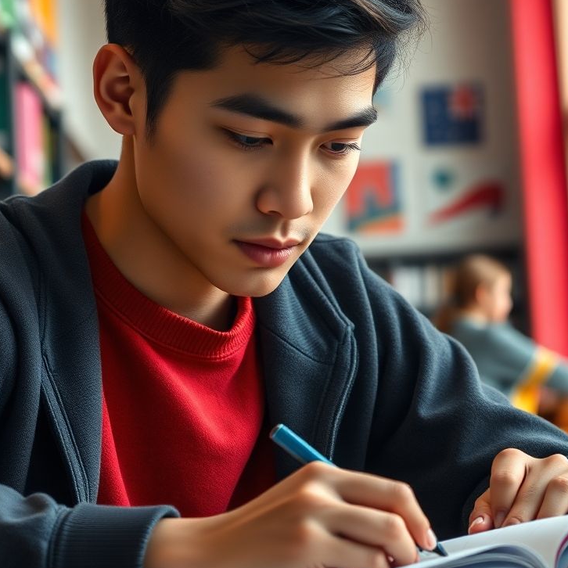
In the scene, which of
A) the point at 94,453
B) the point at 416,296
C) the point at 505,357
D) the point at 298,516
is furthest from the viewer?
the point at 416,296

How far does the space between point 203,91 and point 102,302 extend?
0.91 feet

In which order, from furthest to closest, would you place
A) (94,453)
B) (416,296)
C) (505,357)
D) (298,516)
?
(416,296)
(505,357)
(94,453)
(298,516)

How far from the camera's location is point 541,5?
6.92 meters

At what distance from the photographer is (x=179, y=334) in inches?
49.7

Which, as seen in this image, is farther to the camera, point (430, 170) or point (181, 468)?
point (430, 170)

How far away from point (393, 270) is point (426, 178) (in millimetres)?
622

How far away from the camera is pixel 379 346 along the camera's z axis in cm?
135

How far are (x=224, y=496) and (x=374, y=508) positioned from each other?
51 centimetres

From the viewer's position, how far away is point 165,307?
4.19 ft

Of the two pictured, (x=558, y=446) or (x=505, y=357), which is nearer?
(x=558, y=446)

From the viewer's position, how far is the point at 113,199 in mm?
1308

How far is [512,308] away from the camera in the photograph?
7.13m

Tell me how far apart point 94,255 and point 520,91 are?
19.3ft

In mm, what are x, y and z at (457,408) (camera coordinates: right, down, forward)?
(173, 123, 1238)

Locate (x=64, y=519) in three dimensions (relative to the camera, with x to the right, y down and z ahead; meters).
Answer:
(-0.14, 0.15, 0.79)

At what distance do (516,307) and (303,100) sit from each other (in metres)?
6.23

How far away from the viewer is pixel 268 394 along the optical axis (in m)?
1.27

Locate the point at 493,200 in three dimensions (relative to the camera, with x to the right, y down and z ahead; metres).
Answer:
(1.22, -0.49, 7.23)

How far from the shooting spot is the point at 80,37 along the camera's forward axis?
23.0ft

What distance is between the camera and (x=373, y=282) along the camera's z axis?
4.62ft

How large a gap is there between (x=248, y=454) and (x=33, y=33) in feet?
11.1

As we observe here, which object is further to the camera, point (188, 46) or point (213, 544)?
point (188, 46)
